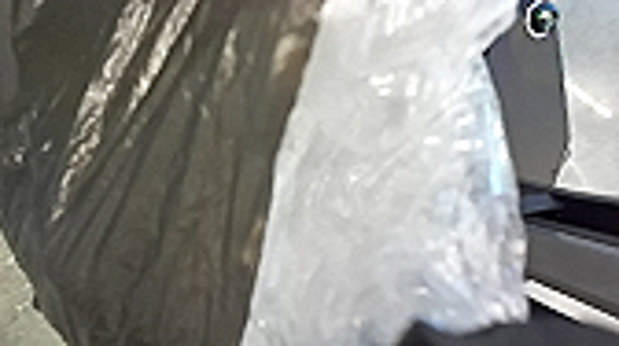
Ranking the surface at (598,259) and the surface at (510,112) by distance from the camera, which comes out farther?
the surface at (510,112)
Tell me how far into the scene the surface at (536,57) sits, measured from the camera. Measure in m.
0.519 m
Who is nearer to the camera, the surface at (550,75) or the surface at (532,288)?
the surface at (532,288)
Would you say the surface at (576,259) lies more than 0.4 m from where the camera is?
no
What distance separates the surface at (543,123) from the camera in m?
0.533 m
